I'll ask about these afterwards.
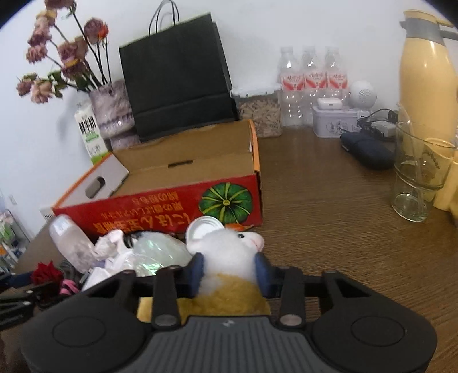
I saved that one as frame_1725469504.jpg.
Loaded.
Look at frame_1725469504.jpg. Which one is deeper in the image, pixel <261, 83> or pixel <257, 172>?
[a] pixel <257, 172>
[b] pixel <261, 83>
[b]
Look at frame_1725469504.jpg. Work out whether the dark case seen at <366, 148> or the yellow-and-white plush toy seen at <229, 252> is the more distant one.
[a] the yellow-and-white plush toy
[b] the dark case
[b]
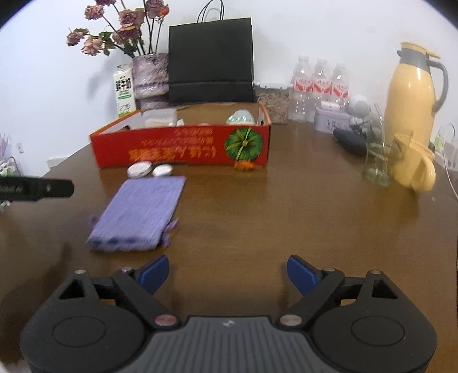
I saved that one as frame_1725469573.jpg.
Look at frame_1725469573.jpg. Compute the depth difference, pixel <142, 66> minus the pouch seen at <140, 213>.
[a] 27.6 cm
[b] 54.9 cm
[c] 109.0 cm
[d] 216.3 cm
[a]
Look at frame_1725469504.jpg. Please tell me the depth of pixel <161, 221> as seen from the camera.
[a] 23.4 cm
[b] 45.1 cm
[a]
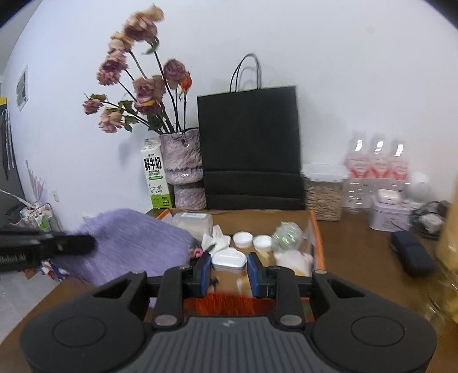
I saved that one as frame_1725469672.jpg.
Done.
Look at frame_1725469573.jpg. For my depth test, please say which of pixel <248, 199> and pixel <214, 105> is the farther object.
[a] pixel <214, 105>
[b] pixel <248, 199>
[a]
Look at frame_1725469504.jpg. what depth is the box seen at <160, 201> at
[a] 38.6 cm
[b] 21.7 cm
[b]
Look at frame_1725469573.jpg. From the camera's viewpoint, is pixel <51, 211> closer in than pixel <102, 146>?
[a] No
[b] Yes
[b]
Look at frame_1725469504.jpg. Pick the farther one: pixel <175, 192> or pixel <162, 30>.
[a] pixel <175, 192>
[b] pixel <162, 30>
[b]
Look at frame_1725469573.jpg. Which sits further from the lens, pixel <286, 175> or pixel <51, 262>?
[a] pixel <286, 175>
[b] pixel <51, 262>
[a]
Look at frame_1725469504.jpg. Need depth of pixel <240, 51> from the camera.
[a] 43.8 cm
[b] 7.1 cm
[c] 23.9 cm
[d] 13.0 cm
[a]
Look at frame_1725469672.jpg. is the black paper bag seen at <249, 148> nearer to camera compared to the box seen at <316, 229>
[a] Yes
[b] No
[b]
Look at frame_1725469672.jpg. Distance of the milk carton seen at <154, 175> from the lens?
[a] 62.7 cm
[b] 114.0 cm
[a]
